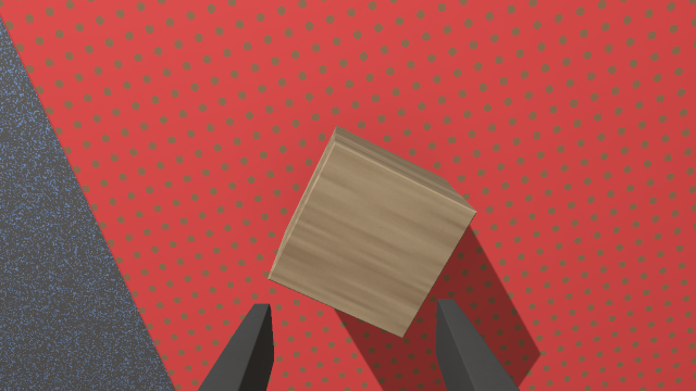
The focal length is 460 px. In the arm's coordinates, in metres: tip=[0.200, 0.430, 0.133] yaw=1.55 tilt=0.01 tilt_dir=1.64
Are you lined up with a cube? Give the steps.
Cube: at (371, 234)
Going straight down, the gripper lands at: (351, 265)
Gap right in the picture: about 0.007 m
Gap up in the picture: about 0.011 m
Picture right, in the arm's axes = (cos(yaw), sin(yaw)) = (cos(1.55), sin(1.55)) = (0.021, 1.000)
Picture up, in the arm's axes = (-sin(yaw), cos(yaw)) = (-1.000, 0.021)
Move = gap right * picture right + gap up * picture up = 0.007 * (0.021, 1.000) + 0.011 * (-1.000, 0.021) = (-0.011, 0.007) m
Goal = tip + move = (0.200, 0.430) + (-0.011, 0.007) = (0.189, 0.437) m
Distance to move = sqrt((-0.011)^2 + 0.007^2) = 0.013 m
Lined up (within 0.02 m)? 0.013 < 0.02, so yes
